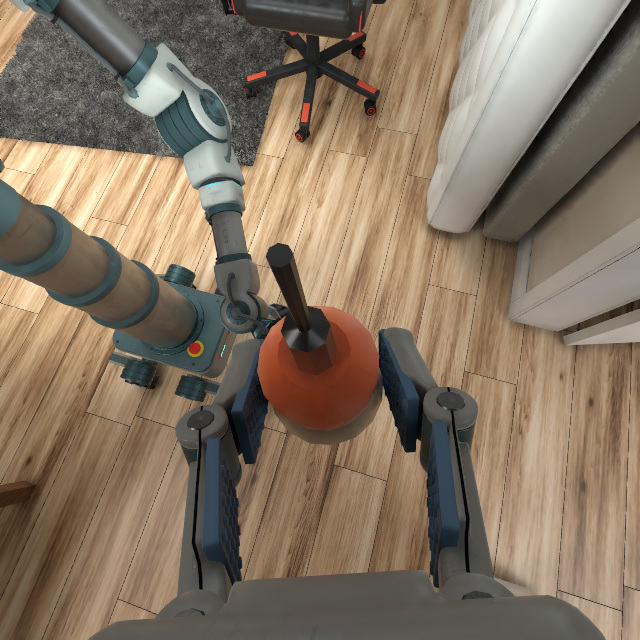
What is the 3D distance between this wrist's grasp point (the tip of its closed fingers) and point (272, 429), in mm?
1218

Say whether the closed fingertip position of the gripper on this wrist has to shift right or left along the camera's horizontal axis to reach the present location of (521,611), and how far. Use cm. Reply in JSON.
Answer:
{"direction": "right", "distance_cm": 2.5}

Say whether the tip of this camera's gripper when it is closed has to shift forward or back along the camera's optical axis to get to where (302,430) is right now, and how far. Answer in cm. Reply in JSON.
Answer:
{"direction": "back", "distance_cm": 1.8}

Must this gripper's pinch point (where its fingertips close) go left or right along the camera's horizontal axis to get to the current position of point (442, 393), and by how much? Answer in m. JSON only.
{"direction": "right", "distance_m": 0.035}

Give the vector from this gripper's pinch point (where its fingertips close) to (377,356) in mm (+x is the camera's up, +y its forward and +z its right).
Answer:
(13, -48, 13)

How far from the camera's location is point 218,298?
3.294 feet

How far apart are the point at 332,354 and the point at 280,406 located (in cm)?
2.4

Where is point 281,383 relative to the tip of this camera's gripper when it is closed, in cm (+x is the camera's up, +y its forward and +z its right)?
(0.8, -5.9, -1.1)

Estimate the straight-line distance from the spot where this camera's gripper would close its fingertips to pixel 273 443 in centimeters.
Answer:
121.9

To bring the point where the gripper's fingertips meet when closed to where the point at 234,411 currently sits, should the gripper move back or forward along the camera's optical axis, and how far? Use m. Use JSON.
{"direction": "back", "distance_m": 0.031}

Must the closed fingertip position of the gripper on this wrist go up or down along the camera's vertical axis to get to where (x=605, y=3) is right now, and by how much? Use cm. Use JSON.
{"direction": "up", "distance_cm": 61.8}

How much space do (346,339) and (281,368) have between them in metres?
0.01

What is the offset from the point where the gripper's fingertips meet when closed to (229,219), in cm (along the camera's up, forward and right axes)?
(18.5, 40.9, -14.8)

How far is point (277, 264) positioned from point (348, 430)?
9.9 centimetres

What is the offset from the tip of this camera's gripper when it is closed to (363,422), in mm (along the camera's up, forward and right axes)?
(-15, -11, 14)

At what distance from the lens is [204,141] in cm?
52.2

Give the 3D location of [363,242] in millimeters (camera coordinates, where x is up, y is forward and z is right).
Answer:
(341, 1476, 191)

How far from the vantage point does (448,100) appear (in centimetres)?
167.5

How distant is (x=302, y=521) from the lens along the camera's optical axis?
1180 mm

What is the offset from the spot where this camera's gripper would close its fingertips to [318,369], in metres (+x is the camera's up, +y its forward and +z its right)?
(0.013, -0.067, -0.002)
